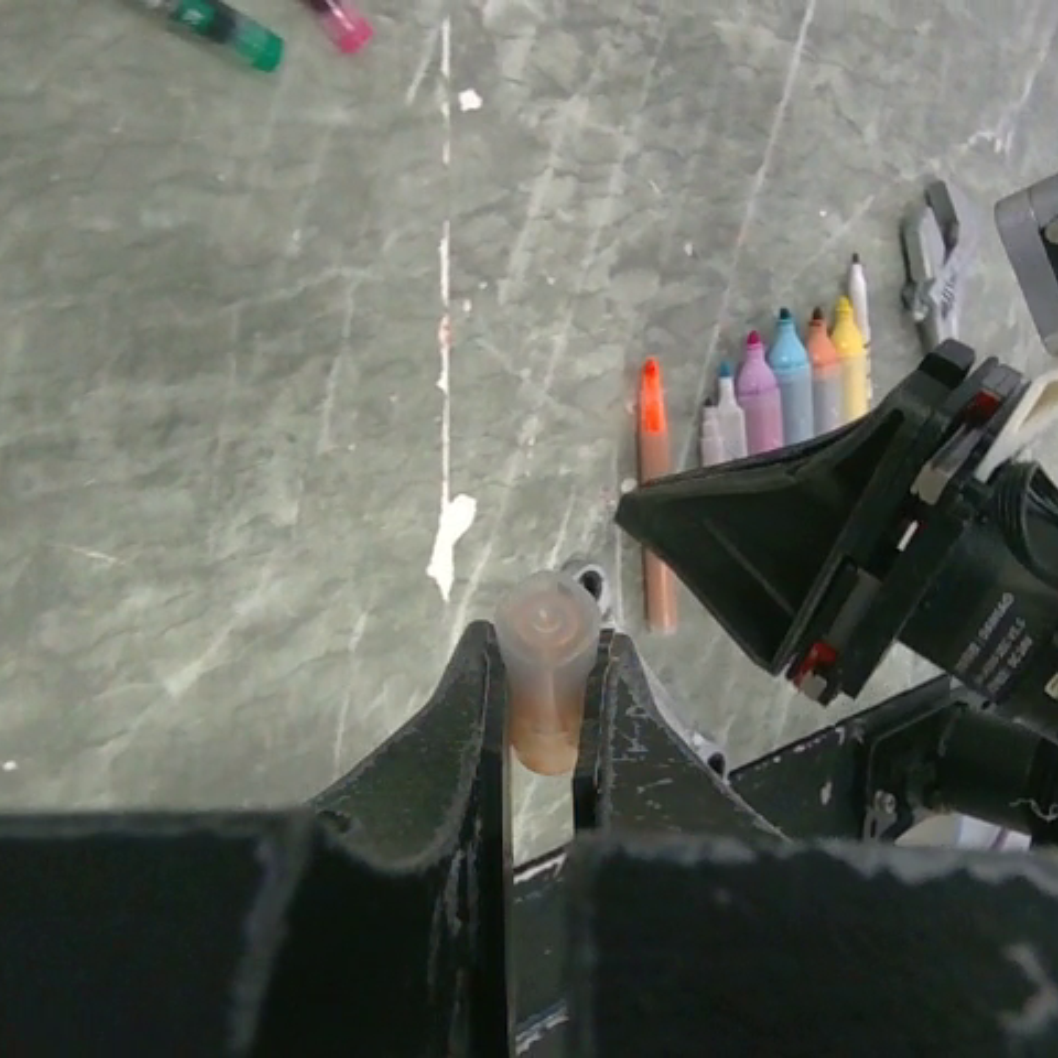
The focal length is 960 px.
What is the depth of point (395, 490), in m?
0.283
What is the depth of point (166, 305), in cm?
22.9
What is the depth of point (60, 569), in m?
0.220
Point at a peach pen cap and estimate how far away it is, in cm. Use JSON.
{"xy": [545, 640], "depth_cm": 12.0}
